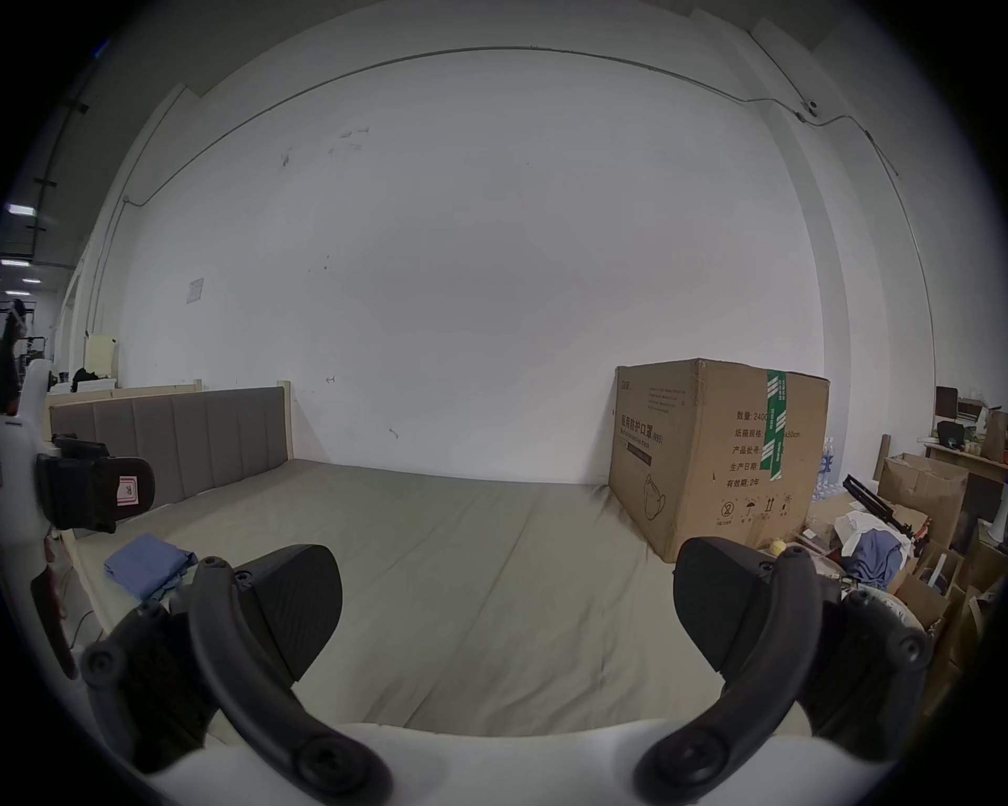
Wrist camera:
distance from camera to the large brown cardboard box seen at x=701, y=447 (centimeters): 56.7
